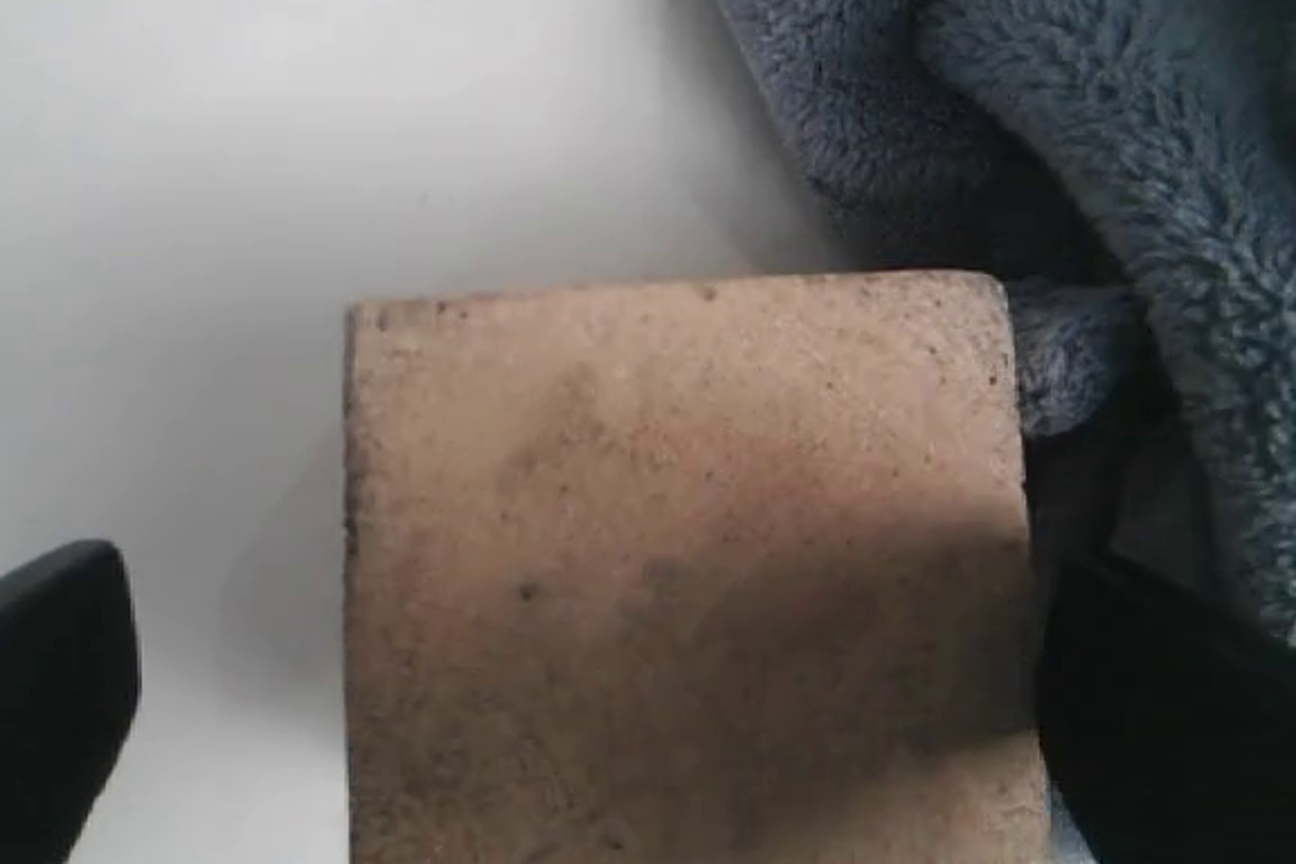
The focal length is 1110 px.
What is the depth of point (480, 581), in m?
0.121
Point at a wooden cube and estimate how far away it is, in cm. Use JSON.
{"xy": [691, 597], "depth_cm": 12.3}
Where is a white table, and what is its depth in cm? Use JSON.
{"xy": [194, 217], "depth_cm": 20.0}
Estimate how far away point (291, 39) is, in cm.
20.3
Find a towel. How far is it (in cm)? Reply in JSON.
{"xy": [1027, 84], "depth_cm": 16.1}
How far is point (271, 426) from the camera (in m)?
0.199
